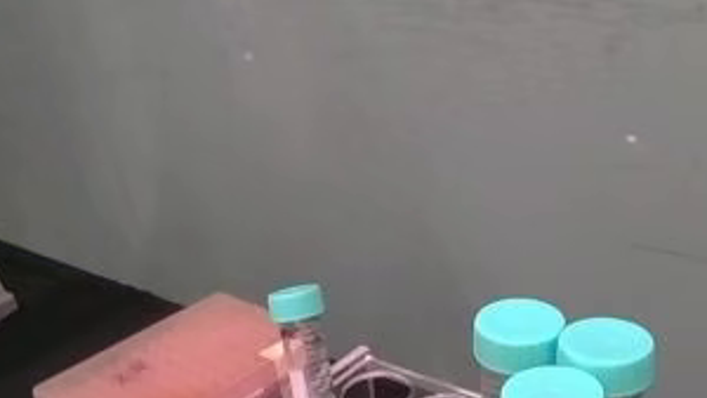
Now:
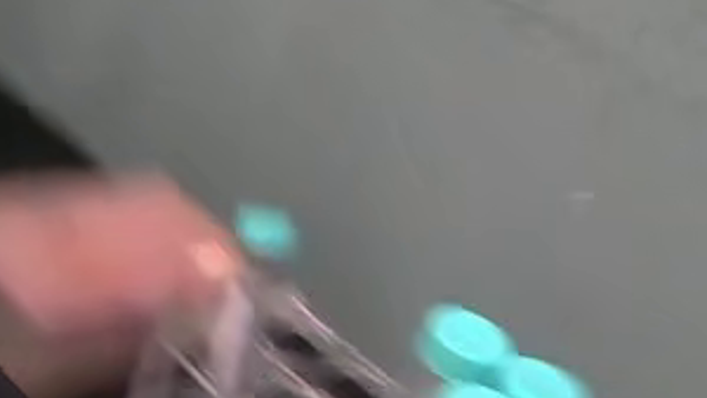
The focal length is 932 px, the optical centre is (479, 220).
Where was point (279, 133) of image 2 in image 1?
[335, 205]
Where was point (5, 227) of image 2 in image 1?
[88, 393]
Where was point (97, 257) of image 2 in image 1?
[173, 387]
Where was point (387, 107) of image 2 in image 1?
[419, 139]
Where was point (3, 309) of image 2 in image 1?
out of view
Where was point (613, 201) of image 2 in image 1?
[662, 138]
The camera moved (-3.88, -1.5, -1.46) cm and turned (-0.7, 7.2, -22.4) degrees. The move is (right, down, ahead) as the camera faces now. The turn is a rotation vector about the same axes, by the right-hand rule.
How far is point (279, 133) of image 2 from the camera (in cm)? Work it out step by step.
Match in image 1: (335, 205)
Lens distortion: small
With the camera's turn undone = (335, 205) rotated by (0.7, -7.2, 22.4) degrees = (234, 115)
Shift in x = 234 - 279 = -45 px
Pixels from centre = 234 - 479 = -245 px
Depth = (focal length × move right - pixels from centre × move ahead) / shift = (932 × (-3.88) - (-245) × (-1.46)) / (-45) = (-3616.16 - 357.7) / (-45) = -3973.86 / (-45) = 88.3 cm
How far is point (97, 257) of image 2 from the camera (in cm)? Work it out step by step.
Match in image 1: (173, 387)
Lens distortion: small
With the camera's turn undone = (173, 387) rotated by (0.7, -7.2, 22.4) degrees = (-1, 225)
Shift in x = -1 - 97 = -98 px
Pixels from centre = -1 - 479 = -480 px
Depth = (focal length × move right - pixels from centre × move ahead) / shift = (932 × (-3.88) - (-480) × (-1.46)) / (-98) = (-3616.16 - 700.8) / (-98) = -4316.96 / (-98) = 44.1 cm
